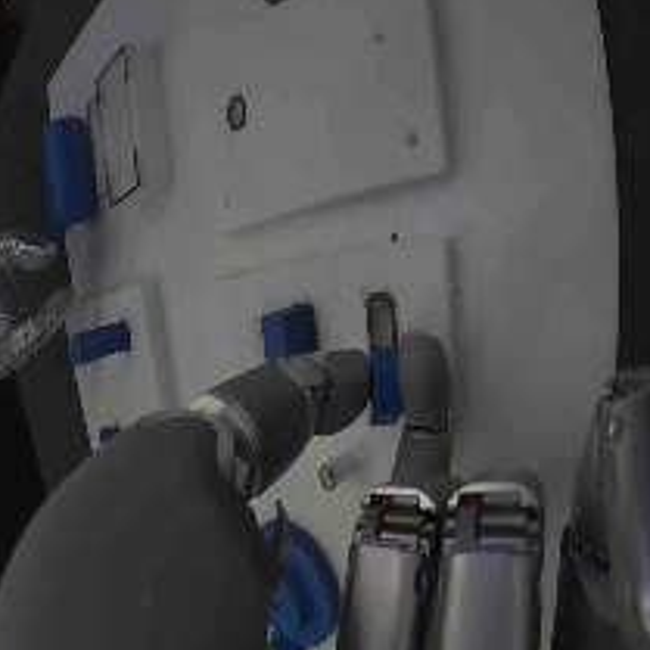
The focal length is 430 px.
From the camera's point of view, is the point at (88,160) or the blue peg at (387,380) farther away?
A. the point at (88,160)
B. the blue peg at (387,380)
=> A. the point at (88,160)
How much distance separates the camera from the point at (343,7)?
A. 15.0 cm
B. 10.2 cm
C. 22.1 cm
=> A. 15.0 cm
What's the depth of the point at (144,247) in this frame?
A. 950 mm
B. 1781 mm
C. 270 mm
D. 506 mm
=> C. 270 mm
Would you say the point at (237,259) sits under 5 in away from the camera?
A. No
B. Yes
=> A. No
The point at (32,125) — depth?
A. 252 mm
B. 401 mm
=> B. 401 mm
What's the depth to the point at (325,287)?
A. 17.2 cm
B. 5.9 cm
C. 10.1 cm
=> A. 17.2 cm
